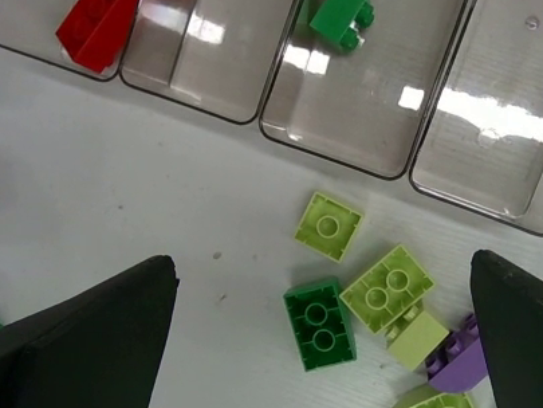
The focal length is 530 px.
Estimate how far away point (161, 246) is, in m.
0.338
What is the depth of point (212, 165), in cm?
33.2
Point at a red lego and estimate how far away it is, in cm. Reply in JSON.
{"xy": [91, 34], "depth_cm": 29.9}
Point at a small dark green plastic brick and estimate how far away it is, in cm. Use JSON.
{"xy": [315, 309], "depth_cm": 31.5}
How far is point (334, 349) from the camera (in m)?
0.311
